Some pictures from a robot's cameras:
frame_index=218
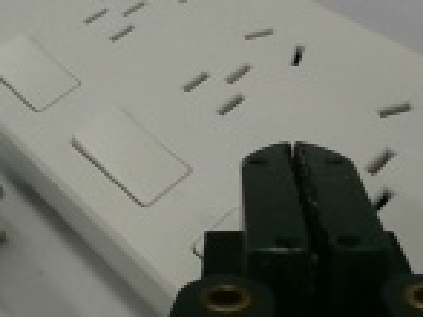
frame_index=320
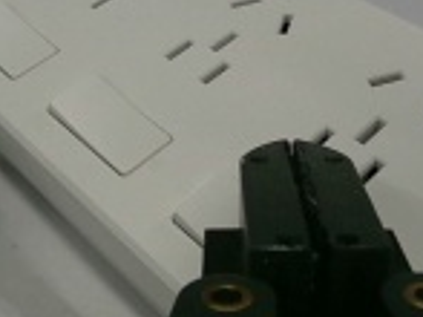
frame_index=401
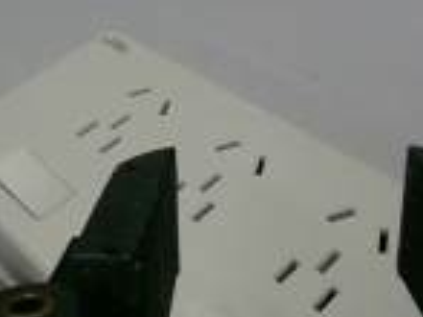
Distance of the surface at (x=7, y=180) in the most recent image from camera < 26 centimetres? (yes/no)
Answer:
Yes
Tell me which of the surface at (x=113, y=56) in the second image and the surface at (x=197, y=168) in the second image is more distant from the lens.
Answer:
The surface at (x=113, y=56) in the second image
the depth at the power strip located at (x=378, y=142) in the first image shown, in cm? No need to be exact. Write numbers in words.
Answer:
Thirteen centimetres
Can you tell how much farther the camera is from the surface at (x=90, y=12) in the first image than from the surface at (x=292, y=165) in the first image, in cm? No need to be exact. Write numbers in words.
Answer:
Eight centimetres
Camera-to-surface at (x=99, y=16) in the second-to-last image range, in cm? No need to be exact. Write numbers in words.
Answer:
Sixteen centimetres
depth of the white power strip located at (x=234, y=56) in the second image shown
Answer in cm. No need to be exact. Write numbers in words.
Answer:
Fifteen centimetres
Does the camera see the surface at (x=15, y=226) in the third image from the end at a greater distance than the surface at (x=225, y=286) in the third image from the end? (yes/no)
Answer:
Yes
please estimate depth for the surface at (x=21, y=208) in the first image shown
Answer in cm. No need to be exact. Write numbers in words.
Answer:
Seventeen centimetres
